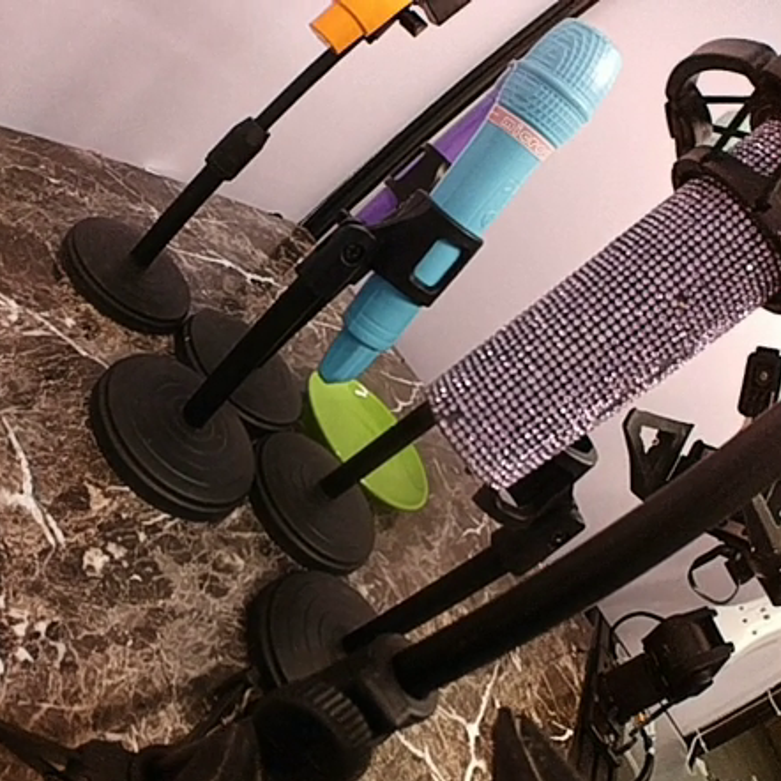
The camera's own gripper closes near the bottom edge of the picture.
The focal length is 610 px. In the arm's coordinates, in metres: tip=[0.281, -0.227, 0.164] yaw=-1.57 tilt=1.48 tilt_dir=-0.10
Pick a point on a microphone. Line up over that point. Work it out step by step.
Microphone: pixel (550, 92)
Going straight down, the gripper lands at: (373, 748)
Error right in the picture ≈ -0.012 m (measured in the arm's xy plane; from this camera angle, the point appears right of the landing spot)
Error up in the picture ≈ 0.235 m
Picture right, in the arm's axes = (cos(yaw), sin(yaw)) = (cos(-1.57), sin(-1.57)) = (0.001, -1.000)
Picture up, in the arm's axes = (-sin(yaw), cos(yaw)) = (1.000, 0.001)
Move = error right × picture right + error up × picture up = -0.012 × (0.001, -1.000) + 0.235 × (1.000, 0.001) = (0.235, 0.012) m
Goal = tip + move = (0.281, -0.227) + (0.235, 0.012) = (0.516, -0.215) m
Length of the move = √(0.235² + 0.012²) = 0.235 m
Already lined up (within 0.02 m)? 0.235 ≥ 0.02, so no
